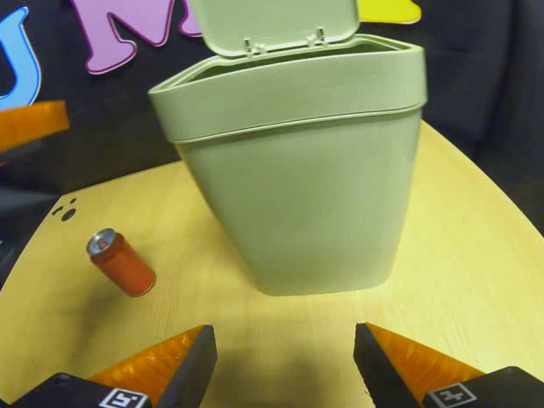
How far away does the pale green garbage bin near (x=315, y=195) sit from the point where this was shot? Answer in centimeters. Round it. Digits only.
21

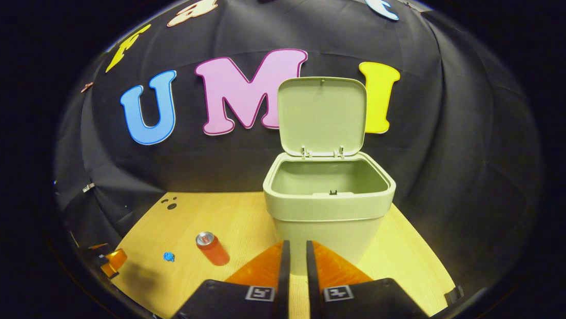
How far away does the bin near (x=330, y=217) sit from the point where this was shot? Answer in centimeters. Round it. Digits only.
20

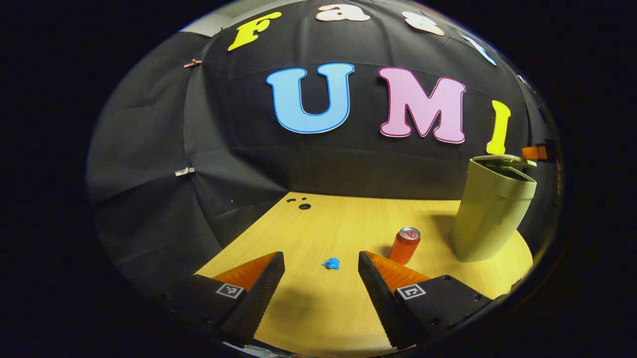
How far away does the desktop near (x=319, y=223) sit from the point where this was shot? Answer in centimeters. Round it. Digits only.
53

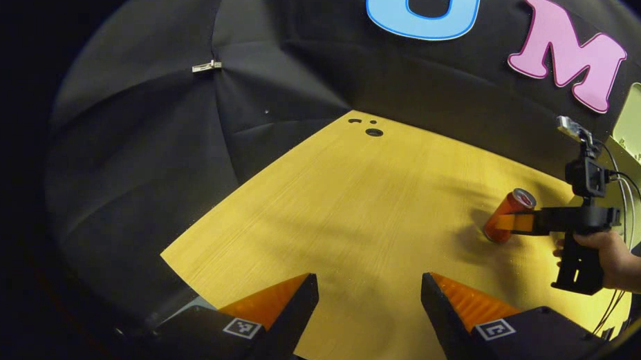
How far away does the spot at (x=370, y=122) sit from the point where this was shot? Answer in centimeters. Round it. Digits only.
70

